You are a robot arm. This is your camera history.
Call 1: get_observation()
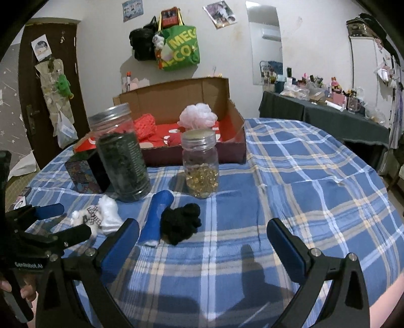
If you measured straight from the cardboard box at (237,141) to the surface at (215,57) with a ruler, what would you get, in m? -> 1.198 meters.
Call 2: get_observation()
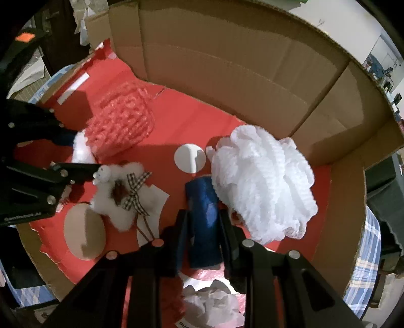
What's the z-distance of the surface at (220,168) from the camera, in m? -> 0.100 meters.
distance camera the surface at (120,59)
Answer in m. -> 0.162 meters.
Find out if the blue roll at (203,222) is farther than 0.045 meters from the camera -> Yes.
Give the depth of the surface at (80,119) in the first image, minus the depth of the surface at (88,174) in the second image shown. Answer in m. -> 1.062 meters.
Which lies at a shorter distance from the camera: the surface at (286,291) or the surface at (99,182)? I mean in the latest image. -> The surface at (286,291).
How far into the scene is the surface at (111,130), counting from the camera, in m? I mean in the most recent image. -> 0.107 meters.
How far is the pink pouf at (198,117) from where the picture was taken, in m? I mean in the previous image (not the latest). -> 0.342 meters.
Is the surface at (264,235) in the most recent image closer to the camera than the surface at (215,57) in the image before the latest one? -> Yes.
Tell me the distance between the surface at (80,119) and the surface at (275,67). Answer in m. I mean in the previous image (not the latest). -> 1.951 meters.
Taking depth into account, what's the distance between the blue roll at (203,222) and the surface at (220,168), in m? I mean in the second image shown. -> 0.041 meters.
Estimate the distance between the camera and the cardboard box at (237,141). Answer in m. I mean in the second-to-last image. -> 0.221 meters.
